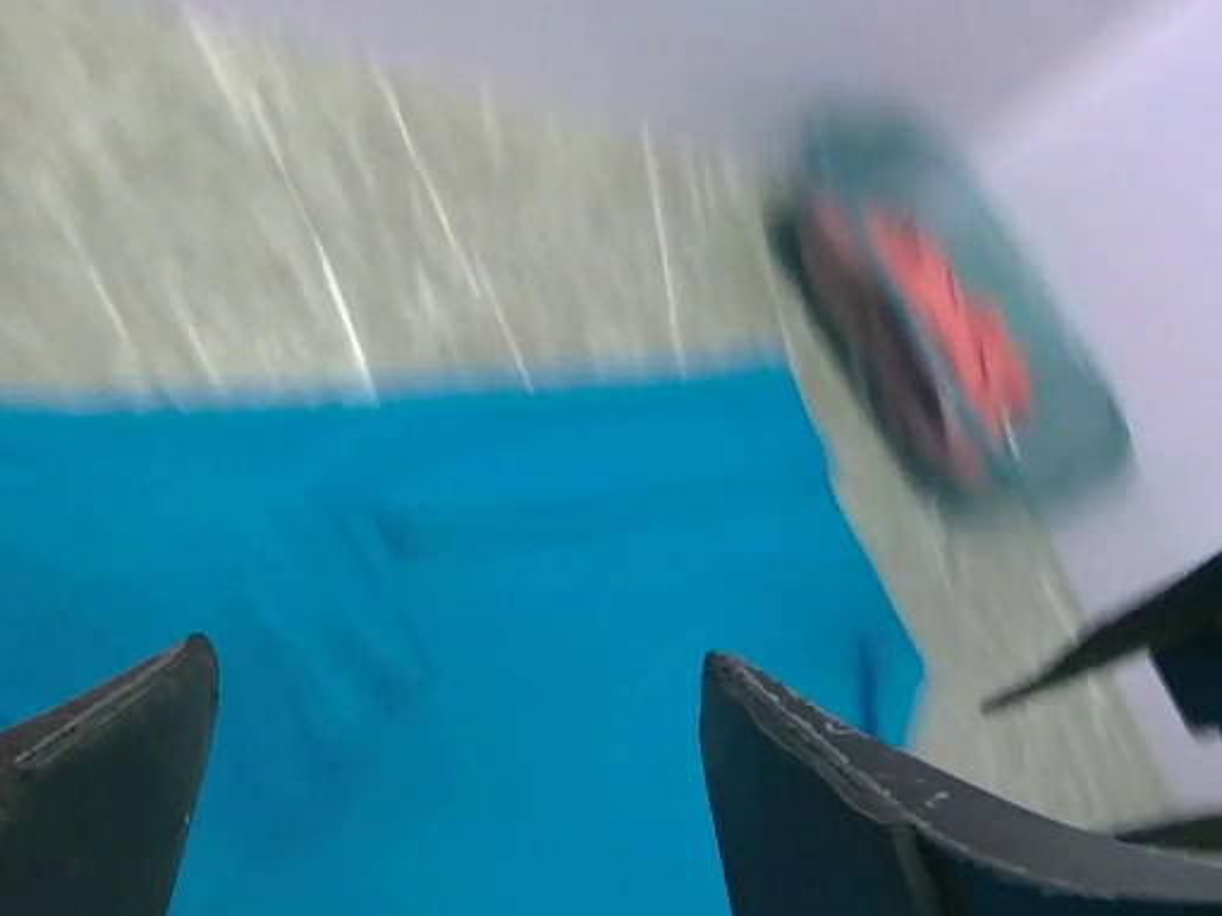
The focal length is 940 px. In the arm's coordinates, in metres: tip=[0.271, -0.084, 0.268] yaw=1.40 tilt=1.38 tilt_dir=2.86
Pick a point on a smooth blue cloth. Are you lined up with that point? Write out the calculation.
Smooth blue cloth: pixel (460, 599)
Spot straight below the gripper: (142, 873)
Error right in the picture ≈ 0.131 m
Error up in the picture ≈ 0.143 m
Picture right, in the arm's axes = (cos(yaw), sin(yaw)) = (cos(1.40), sin(1.40)) = (0.170, 0.985)
Picture up, in the arm's axes = (-sin(yaw), cos(yaw)) = (-0.985, 0.170)
Move = error right · picture right + error up · picture up = 0.131 · (0.170, 0.985) + 0.143 · (-0.985, 0.170) = (-0.119, 0.153) m
New position = tip + move = (0.271, -0.084) + (-0.119, 0.153) = (0.152, 0.069) m
Distance to move = √((-0.119)² + 0.153²) = 0.194 m
Lined up (within 0.02 m)? 0.194 ≥ 0.02, so no
